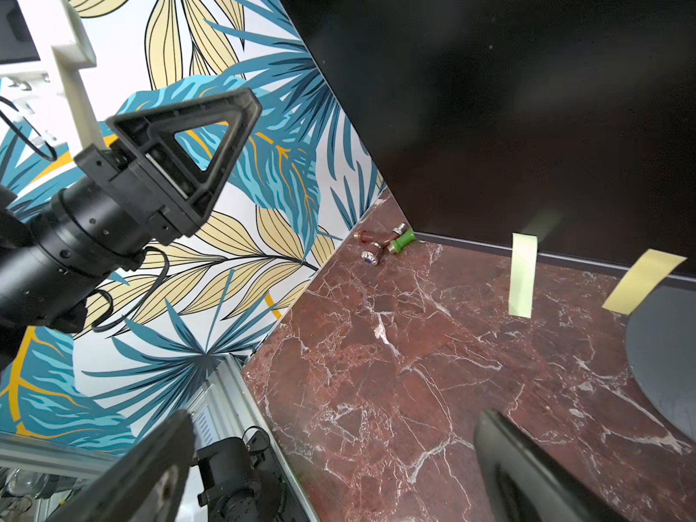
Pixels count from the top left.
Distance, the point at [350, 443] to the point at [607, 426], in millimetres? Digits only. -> 316
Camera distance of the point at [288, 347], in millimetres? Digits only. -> 617
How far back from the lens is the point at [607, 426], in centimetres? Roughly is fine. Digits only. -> 34
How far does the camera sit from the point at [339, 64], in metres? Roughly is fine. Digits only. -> 0.22
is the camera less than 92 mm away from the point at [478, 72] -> No
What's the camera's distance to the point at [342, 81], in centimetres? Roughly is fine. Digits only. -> 23
